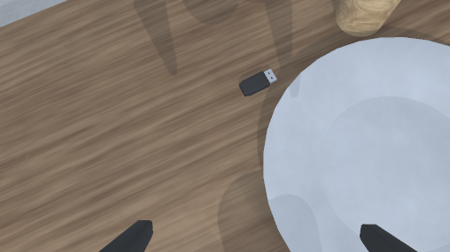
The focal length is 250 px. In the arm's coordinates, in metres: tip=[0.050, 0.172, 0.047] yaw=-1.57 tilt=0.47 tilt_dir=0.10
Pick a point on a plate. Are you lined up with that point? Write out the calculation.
Plate: pixel (414, 174)
Spot straight below the gripper: (253, 216)
Offset right in the picture ≈ 0.150 m
Offset up in the picture ≈ 0.041 m
Picture right, in the arm's axes = (cos(yaw), sin(yaw)) = (cos(-1.57), sin(-1.57)) = (0.001, -1.000)
Picture up, in the arm's axes = (-sin(yaw), cos(yaw)) = (1.000, 0.001)
Move = offset right × picture right + offset up × picture up = 0.150 × (0.001, -1.000) + 0.041 × (1.000, 0.001) = (0.041, -0.150) m
Target = tip + move = (0.050, 0.172) + (0.041, -0.150) = (0.091, 0.022) m
Distance to move = √(0.041² + (-0.150)²) = 0.156 m
Lined up (within 0.02 m)? 0.156 ≥ 0.02, so no
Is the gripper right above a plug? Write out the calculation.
Plug: pixel (257, 82)
Spot straight below the gripper: (253, 216)
Offset right in the picture ≈ 0.003 m
Offset up in the picture ≈ 0.134 m
Picture right, in the arm's axes = (cos(yaw), sin(yaw)) = (cos(-1.57), sin(-1.57)) = (0.001, -1.000)
Picture up, in the arm's axes = (-sin(yaw), cos(yaw)) = (1.000, 0.001)
Move = offset right × picture right + offset up × picture up = 0.003 × (0.001, -1.000) + 0.134 × (1.000, 0.001) = (0.134, -0.003) m
Target = tip + move = (0.050, 0.172) + (0.134, -0.003) = (0.184, 0.169) m
Distance to move = √(0.134² + (-0.003)²) = 0.134 m
Lined up (within 0.02 m)? 0.134 ≥ 0.02, so no
